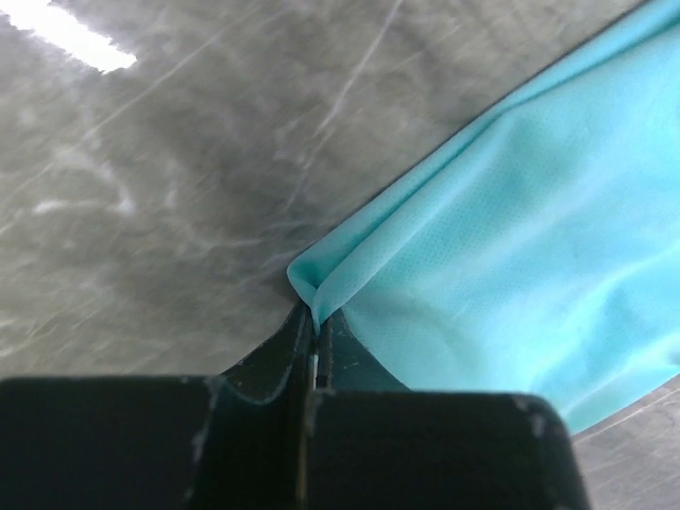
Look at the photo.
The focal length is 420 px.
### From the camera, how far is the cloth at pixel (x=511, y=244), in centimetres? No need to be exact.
Approximately 16 cm.

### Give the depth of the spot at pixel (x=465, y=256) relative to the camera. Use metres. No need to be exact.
Depth: 0.15 m.

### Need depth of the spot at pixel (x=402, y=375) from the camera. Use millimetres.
It's 180 mm away.

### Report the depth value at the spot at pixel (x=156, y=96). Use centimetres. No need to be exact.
About 10 cm.

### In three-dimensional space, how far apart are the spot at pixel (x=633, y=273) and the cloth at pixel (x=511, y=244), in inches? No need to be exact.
~3 in

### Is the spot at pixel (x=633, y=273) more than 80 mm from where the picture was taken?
Yes

